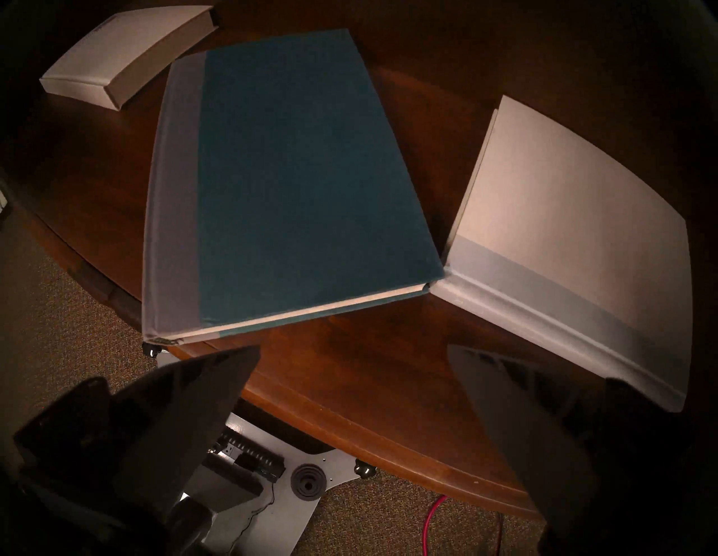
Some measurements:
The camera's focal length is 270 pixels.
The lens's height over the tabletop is 16.5 cm.
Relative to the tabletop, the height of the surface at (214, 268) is 3.3 cm.
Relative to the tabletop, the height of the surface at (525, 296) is 2.1 cm.
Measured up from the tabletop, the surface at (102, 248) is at 0.0 cm.
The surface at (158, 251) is 3.2 cm above the tabletop.
